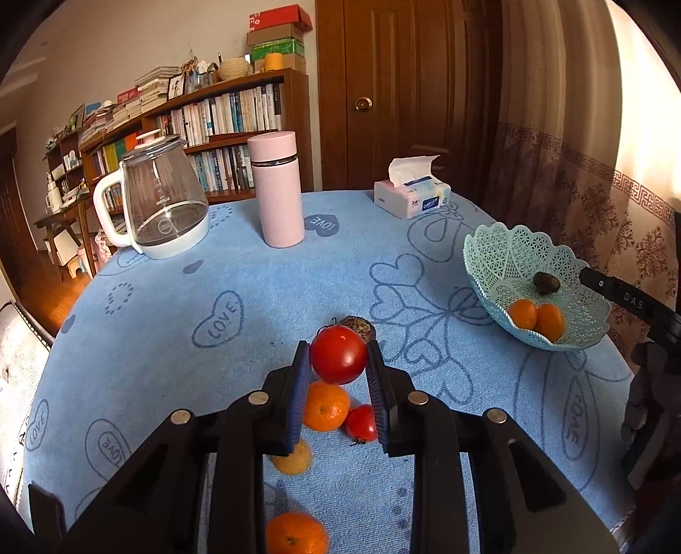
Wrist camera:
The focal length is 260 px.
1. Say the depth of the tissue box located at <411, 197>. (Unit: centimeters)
41.5 cm
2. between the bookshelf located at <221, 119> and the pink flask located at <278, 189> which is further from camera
the bookshelf
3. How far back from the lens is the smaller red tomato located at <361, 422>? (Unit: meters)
0.163 m
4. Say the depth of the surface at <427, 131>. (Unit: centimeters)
99.2 cm
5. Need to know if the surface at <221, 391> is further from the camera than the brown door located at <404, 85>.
nope
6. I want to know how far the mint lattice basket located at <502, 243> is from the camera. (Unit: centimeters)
31.8 cm
